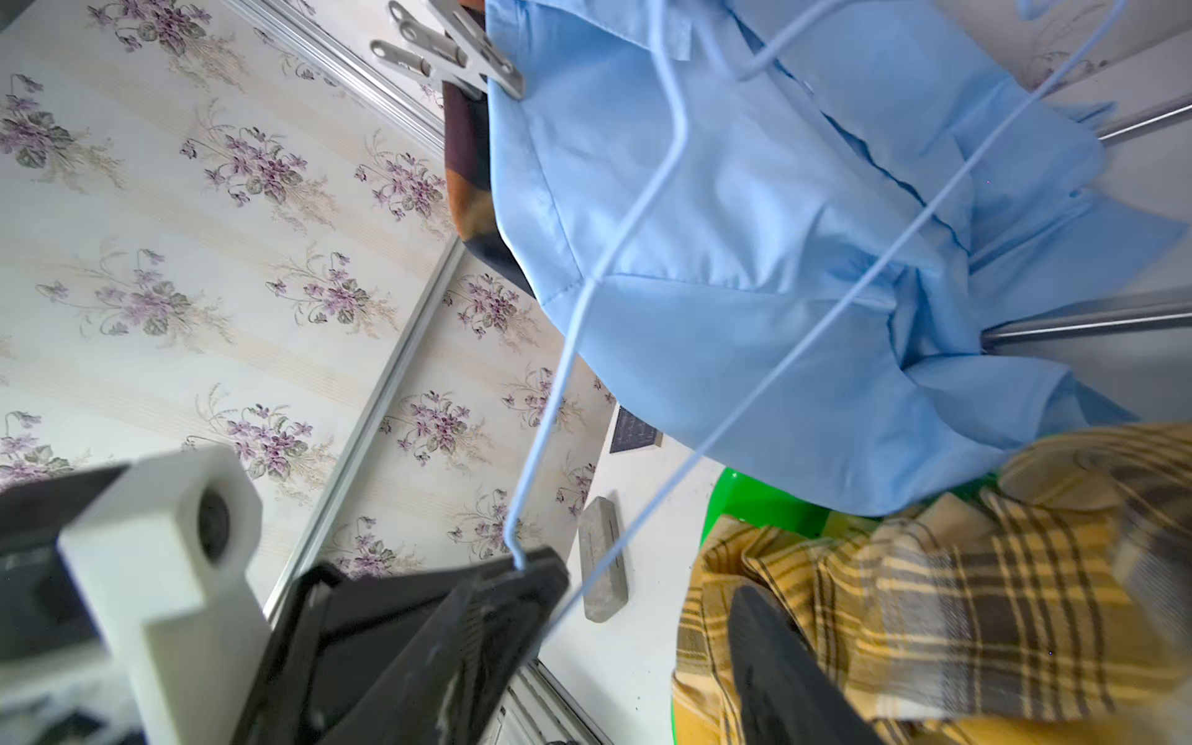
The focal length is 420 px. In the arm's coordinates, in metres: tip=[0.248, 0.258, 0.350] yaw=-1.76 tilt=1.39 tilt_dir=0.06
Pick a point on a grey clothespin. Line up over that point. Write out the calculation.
Grey clothespin: at (461, 60)
Spot straight below the gripper: (995, 722)
Error right in the picture: about 0.010 m (measured parallel to the ground, though from here the point appears left of the landing spot)
Error up in the picture: about 0.197 m
Picture right, in the arm's axes = (cos(yaw), sin(yaw)) = (cos(-1.76), sin(-1.76)) = (-0.188, -0.982)
Picture up, in the arm's axes = (-sin(yaw), cos(yaw)) = (0.982, -0.188)
Move = error right * picture right + error up * picture up = 0.010 * (-0.188, -0.982) + 0.197 * (0.982, -0.188) = (0.192, -0.047) m
New position = tip + move = (0.248, 0.258) + (0.192, -0.047) = (0.440, 0.211) m
Distance to move = sqrt(0.192^2 + (-0.047)^2) = 0.198 m
Lined up before moving (within 0.02 m)? 0.198 >= 0.02, so no
